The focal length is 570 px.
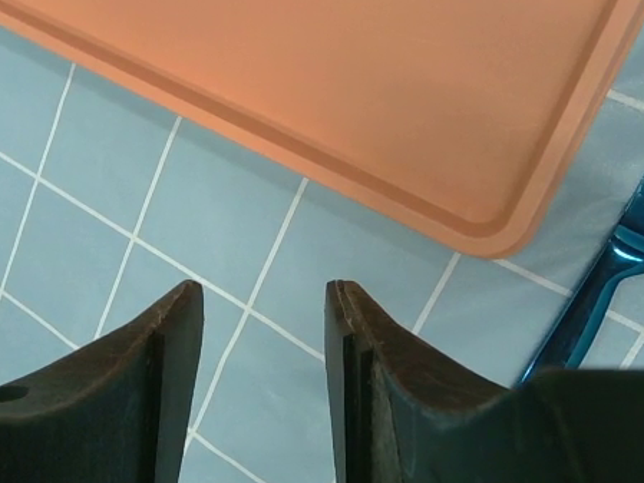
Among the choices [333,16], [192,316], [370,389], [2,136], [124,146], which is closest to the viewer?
[370,389]

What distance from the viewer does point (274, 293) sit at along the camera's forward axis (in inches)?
11.51

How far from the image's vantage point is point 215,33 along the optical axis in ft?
0.91

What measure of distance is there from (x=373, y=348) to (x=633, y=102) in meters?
0.19

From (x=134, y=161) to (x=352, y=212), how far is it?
0.13 meters

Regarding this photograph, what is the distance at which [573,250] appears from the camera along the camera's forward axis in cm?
24.3

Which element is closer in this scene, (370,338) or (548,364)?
(370,338)

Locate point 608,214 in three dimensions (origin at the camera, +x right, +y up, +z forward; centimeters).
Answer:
(11.8, 1.1, 23.7)

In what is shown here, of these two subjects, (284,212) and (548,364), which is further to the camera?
(284,212)

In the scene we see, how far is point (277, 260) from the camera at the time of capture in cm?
29.0

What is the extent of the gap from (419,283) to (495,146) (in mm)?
71

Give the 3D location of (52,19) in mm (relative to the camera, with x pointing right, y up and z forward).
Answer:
(-154, 127, 310)

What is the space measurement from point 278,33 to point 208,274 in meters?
0.13

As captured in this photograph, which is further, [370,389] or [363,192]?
[363,192]

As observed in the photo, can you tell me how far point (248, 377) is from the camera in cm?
30.2

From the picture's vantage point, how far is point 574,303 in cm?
24.3

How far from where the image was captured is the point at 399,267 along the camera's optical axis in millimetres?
269

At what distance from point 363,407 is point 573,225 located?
0.19 m

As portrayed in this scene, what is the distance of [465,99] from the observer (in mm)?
241

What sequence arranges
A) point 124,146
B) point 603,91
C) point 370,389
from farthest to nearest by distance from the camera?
1. point 124,146
2. point 603,91
3. point 370,389

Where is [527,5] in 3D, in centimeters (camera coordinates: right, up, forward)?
(8.3, 9.6, 22.9)

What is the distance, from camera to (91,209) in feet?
1.08

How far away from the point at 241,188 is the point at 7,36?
19.2 cm
